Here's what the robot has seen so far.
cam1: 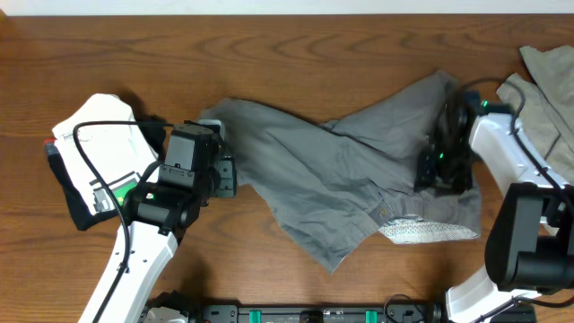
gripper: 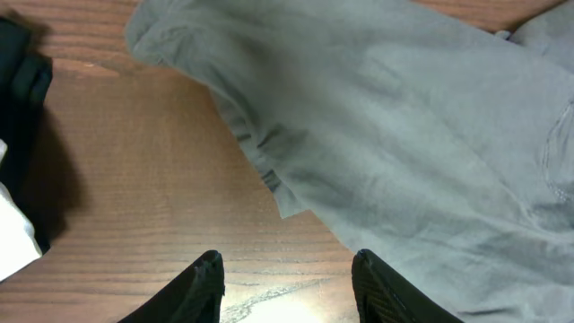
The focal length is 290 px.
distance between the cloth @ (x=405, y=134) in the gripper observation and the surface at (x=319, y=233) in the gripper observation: 0.117 m
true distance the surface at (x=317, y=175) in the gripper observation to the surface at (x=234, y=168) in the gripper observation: 0.072 m
